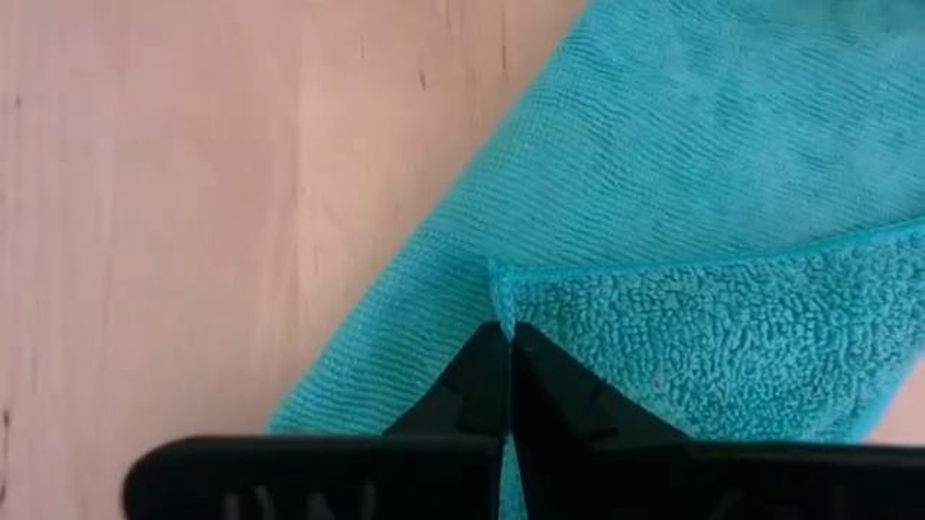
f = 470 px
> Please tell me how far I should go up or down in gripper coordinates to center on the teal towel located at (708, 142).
up 44 mm
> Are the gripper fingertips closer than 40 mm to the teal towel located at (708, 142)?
no
